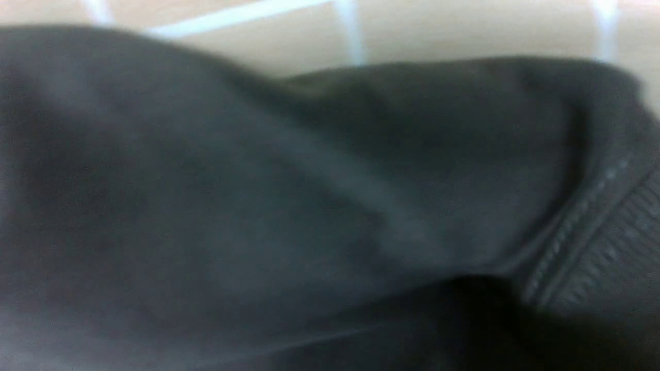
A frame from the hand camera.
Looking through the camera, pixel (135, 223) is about 109 mm away.
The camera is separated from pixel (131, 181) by 106 mm.
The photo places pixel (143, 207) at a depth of 108 mm.
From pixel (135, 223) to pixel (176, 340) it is 30 mm.
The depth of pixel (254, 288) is 114 mm.
